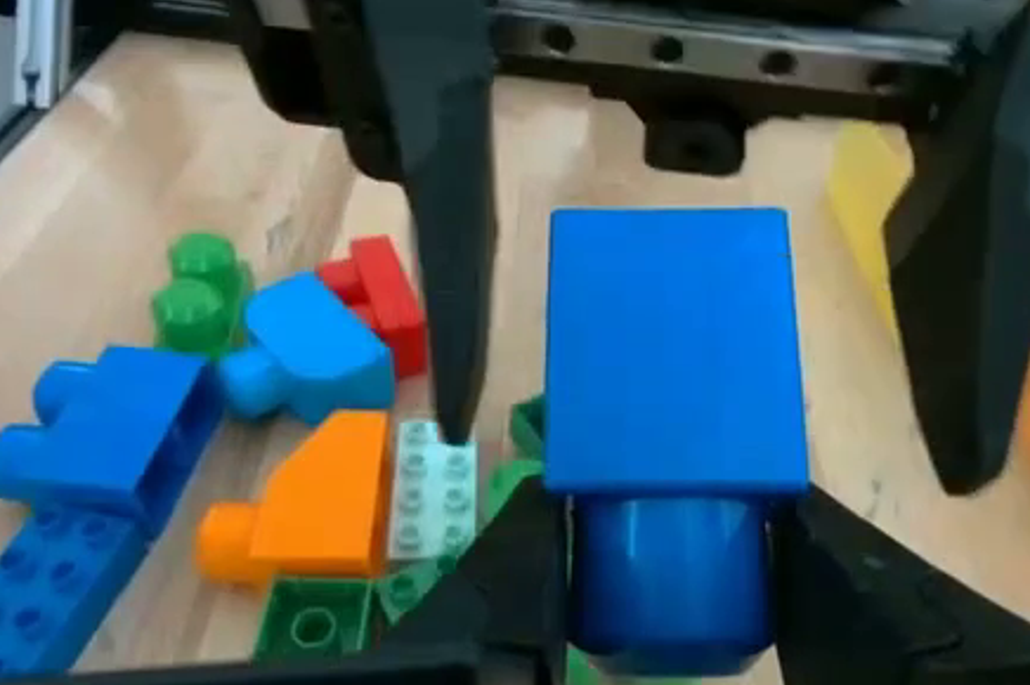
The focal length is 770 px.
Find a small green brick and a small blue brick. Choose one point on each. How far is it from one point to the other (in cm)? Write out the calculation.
Small green brick: at (317, 608), depth ≈ 24.2 cm
Small blue brick: at (24, 622), depth ≈ 22.6 cm
Difference across the image ≈ 8.2 cm
Depth difference = 24.2 - 22.6 = 1.6 cm
Straight-line distance = √(difference across the image² + depth difference²) = √(8.2² + 1.6²) = 8.4 cm
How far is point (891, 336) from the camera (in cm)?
40.5
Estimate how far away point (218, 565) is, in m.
0.248
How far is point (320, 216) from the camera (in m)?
0.409
